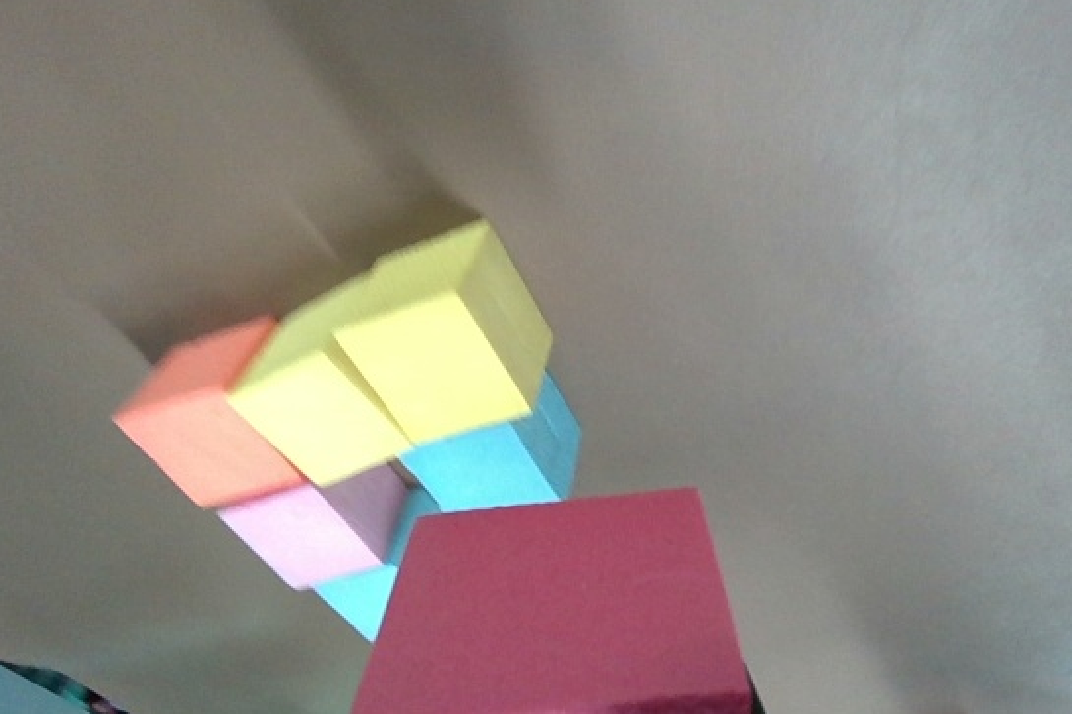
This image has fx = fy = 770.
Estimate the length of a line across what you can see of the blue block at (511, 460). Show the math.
Physical span ≈ 8.0 cm
Endpoints: (437, 502), (578, 423)
Apparent span = √((578 − 437)² + (502 − 423)²) = 162 px
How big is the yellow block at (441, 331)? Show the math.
Physical span ≈ 8.7 cm
Endpoints: (398, 253), (493, 423)
Apparent span = √((493 − 398)² + (423 − 253)²) = 195 px
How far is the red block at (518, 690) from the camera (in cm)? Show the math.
Physical span ≈ 6.1 cm
Endpoints: (358, 690), (748, 690)
Apparent span = 748 − 358 = 390 px
Distance = focal length × physical span ÷ apparent span = 770 × 6.1 ÷ 390 = 12.0 cm
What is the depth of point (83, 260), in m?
0.36
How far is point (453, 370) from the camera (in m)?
0.31
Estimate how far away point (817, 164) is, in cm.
30.2
